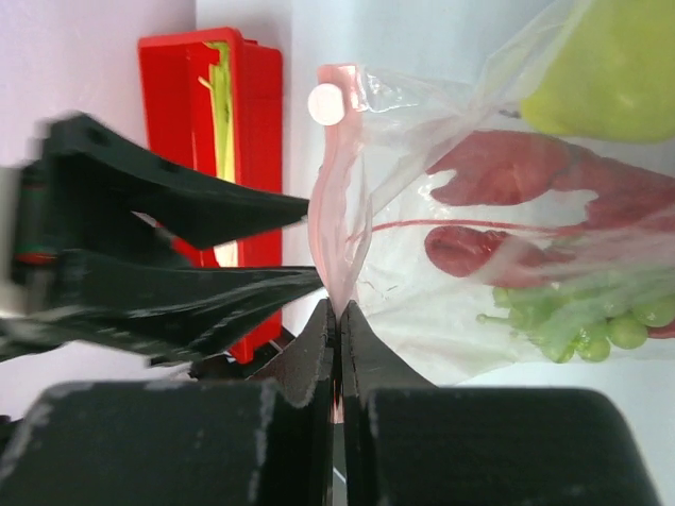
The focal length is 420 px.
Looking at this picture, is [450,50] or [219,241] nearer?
[219,241]

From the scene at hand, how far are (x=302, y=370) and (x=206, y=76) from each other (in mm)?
660

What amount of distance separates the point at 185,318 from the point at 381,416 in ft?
0.546

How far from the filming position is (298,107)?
51.3 centimetres

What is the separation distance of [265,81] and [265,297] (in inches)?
14.60

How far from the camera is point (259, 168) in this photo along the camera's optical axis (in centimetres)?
52.2

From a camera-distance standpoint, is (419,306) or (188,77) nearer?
(419,306)

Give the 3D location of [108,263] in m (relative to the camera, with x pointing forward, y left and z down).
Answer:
(0.153, 0.084, 0.003)

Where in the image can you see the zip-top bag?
[407,131]

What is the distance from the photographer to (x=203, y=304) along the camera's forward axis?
17.9 centimetres

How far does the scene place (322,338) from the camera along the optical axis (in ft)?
0.339

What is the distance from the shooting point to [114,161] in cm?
17.3

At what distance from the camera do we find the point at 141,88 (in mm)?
668

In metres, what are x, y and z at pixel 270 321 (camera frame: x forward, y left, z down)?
(0.614, 0.098, 0.098)

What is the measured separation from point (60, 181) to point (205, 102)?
0.563 meters

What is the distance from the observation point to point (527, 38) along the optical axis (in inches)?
11.88

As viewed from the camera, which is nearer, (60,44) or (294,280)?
(294,280)

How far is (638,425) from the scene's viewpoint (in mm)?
310
